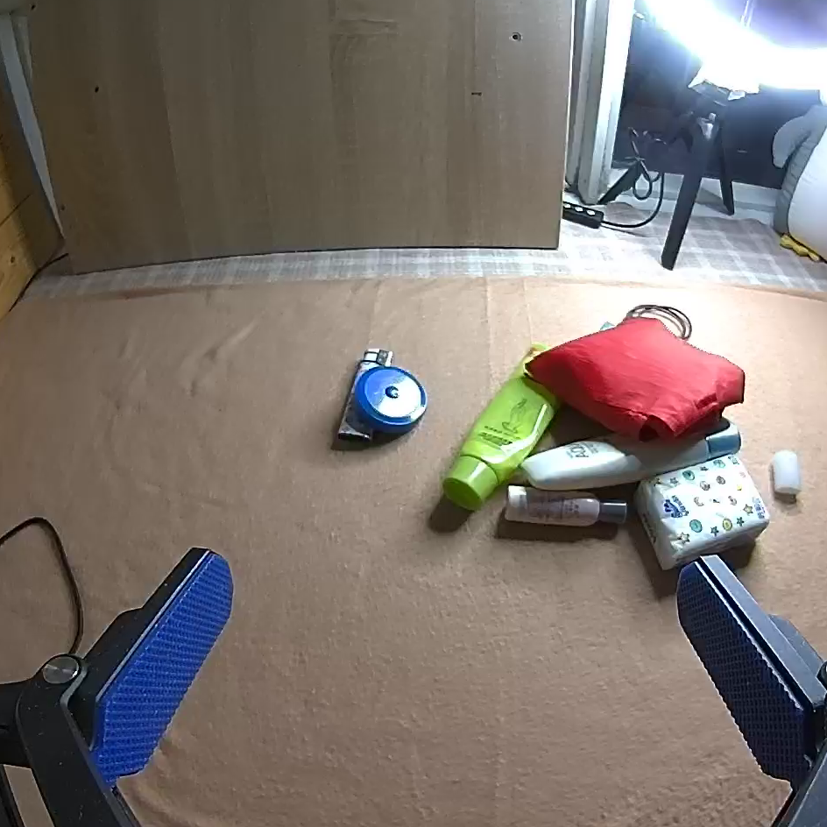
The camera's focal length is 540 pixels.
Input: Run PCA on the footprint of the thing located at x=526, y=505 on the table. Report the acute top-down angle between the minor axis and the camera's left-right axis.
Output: 74°
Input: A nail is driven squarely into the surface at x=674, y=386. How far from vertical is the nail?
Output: 10°
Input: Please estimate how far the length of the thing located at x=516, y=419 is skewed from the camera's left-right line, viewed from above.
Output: 57°
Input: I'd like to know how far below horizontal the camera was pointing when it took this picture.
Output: 50°
